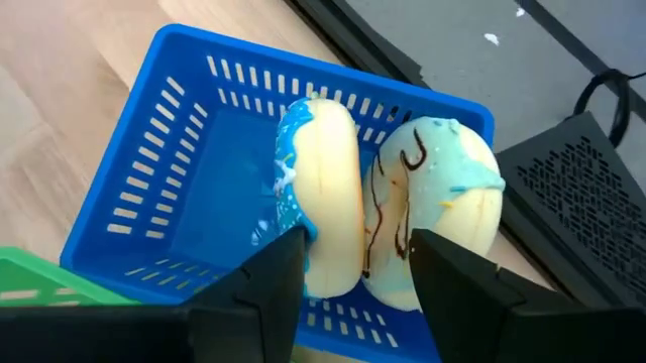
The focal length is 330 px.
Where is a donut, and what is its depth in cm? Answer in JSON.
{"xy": [317, 186], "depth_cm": 10.3}
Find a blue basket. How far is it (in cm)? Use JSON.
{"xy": [178, 203], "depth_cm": 17.3}
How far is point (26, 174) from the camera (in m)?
0.179
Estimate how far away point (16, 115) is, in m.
0.185
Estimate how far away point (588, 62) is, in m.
1.136
